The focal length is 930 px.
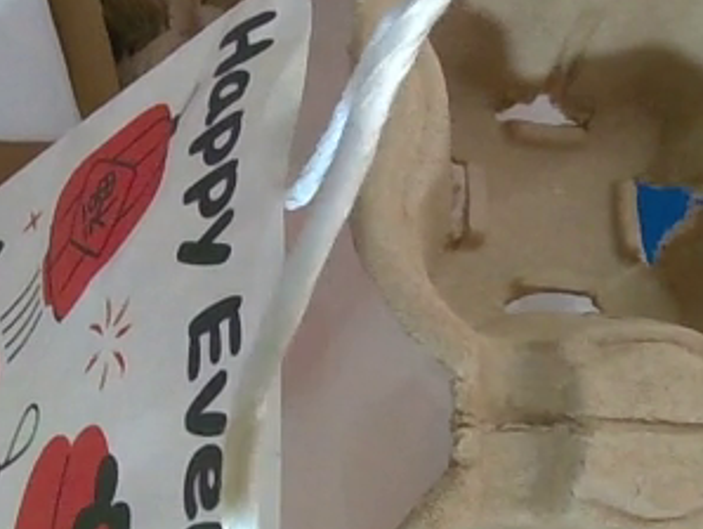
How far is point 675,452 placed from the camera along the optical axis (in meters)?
0.144

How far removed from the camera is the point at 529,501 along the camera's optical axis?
0.463 ft

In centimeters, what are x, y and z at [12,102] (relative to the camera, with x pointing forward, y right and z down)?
(42.8, -15.2, -7.3)

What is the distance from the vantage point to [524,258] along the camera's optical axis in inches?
7.69

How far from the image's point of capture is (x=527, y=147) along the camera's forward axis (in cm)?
20.0

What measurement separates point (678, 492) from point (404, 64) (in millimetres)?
80

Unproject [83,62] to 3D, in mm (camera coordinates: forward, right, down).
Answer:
(458, -129, -98)

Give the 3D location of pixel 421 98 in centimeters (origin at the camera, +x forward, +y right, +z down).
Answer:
(15.5, 1.2, -2.8)

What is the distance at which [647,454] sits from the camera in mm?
143

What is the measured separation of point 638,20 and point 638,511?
3.86 inches

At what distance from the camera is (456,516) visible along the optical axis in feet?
0.461

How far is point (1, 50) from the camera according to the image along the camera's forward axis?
43.4 cm

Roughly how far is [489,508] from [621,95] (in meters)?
0.101

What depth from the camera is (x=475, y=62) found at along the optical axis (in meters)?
0.193

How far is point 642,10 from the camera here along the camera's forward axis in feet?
0.596
